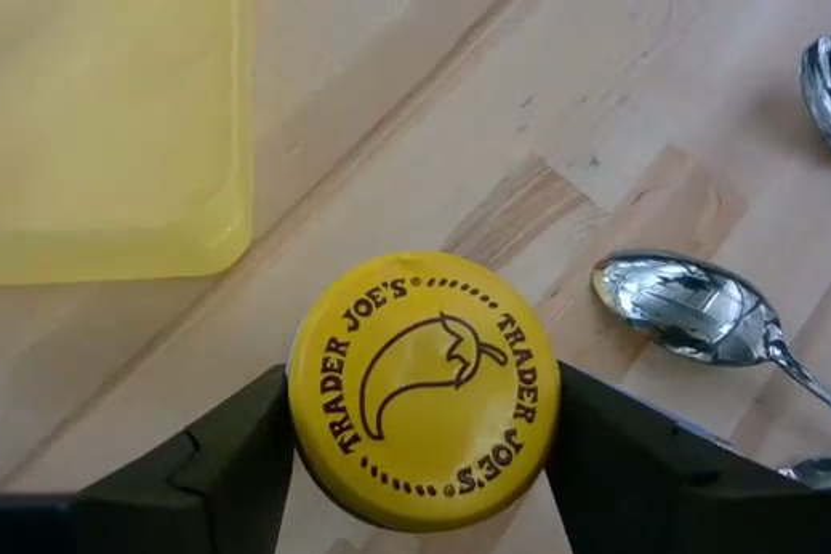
Is the small yellow-lidded jar at pixel (425, 367)'s width bigger than 7 cm? Return a boolean.
False
